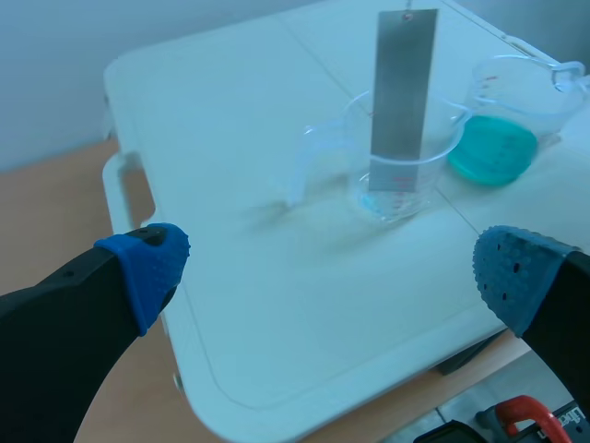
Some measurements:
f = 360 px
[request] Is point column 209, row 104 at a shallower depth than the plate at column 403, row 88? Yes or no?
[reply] no
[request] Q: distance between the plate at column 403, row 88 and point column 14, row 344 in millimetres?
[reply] 296 mm
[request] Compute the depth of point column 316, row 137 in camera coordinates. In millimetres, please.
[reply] 343 mm
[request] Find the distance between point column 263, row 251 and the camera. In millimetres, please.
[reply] 314 mm
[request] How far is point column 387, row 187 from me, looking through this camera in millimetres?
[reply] 308 mm
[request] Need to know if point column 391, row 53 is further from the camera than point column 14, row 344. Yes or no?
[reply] yes
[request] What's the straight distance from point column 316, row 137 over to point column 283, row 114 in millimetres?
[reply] 99 mm
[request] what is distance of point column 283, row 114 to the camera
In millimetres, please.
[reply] 423 mm
